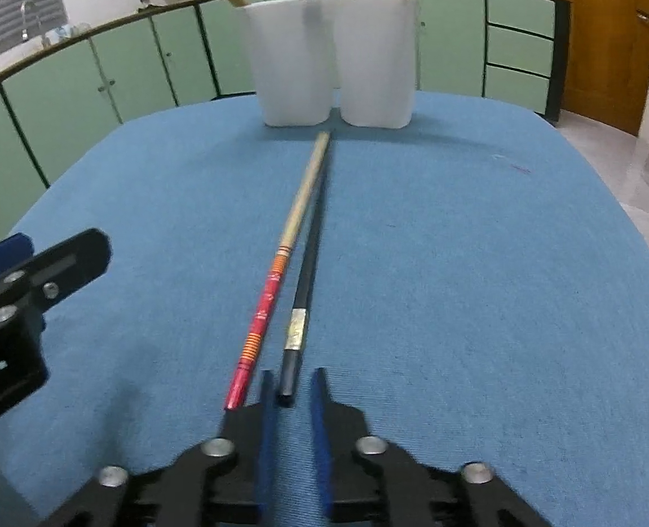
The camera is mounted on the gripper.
Depth estimate for the white utensil holder at (378,62), please. I need it in inches. No need to be exact. Just the number.
10

Which is at less depth: the surface at (361,454) or the black chopstick at (306,274)?
surface at (361,454)

Kindly provide the distance between the black chopstick at (306,274) and the surface at (58,294). I need it in inches. No need to be exact. Just the number.
4

What's the camera's distance to the red-handled chopstick at (278,274) (inches)? No need to be exact. Just the number.
6

How far away does the blue mat at (461,274) sit from the point where this was shot (inches)? No need to be exact. Just the number.
6

Report the depth value at the surface at (96,134). I need it in inches. No need to be exact. Just the number.
50

depth from camera for the surface at (263,177)
I need it in inches. No need to be exact. Just the number.
9

is the surface at (561,383) more distant from the lens than the surface at (58,294)
yes

